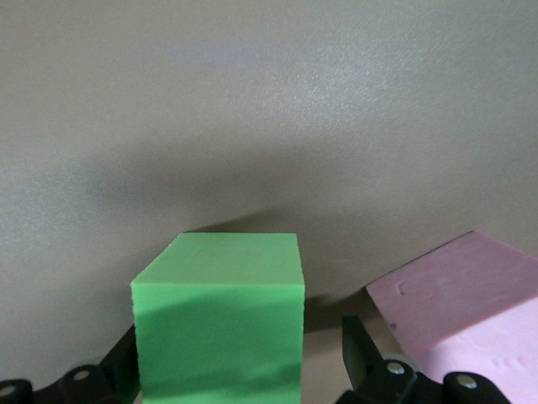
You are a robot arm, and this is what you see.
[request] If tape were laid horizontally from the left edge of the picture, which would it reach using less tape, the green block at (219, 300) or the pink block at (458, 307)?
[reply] the green block
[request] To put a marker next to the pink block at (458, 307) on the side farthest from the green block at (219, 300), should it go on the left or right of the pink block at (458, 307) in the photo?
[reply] right
